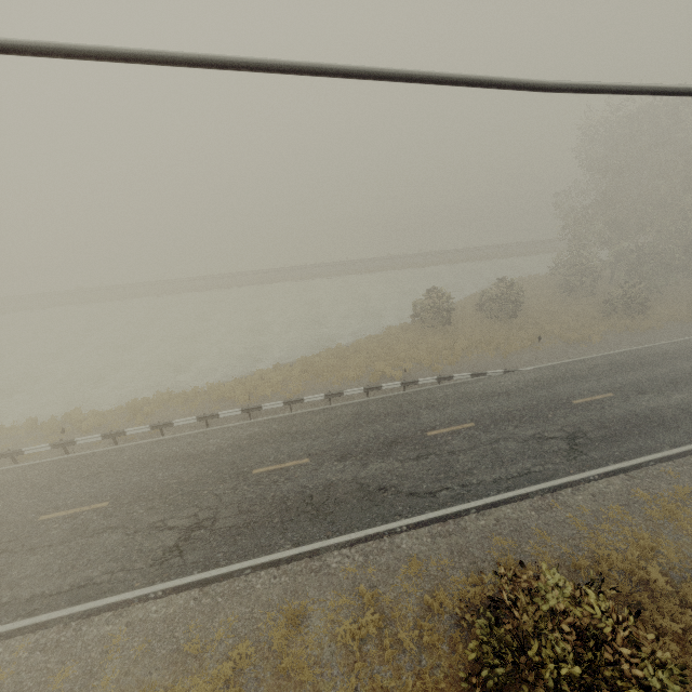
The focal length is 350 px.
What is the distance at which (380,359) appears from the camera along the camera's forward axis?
71.2ft

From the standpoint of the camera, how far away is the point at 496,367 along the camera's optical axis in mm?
20328

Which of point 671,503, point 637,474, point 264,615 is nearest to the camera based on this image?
point 264,615

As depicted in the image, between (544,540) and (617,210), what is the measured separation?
2872 cm

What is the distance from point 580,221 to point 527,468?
26.5 meters

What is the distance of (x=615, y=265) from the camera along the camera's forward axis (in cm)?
3078

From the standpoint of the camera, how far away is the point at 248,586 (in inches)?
392

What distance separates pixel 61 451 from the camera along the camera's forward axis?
15.9 metres

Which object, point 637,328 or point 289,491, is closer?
point 289,491

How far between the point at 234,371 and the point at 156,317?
18.1 metres

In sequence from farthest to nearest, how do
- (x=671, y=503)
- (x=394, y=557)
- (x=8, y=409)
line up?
(x=8, y=409)
(x=671, y=503)
(x=394, y=557)

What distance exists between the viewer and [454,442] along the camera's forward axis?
14.4 m

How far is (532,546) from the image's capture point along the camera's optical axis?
1048 centimetres

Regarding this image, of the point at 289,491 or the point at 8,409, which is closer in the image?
the point at 289,491

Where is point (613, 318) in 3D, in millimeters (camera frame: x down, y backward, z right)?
(-1992, -25000, 19336)

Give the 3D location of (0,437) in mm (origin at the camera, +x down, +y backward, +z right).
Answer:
(4551, -17234, -17207)

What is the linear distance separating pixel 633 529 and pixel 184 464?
16.0 metres

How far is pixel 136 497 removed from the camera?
1279 centimetres
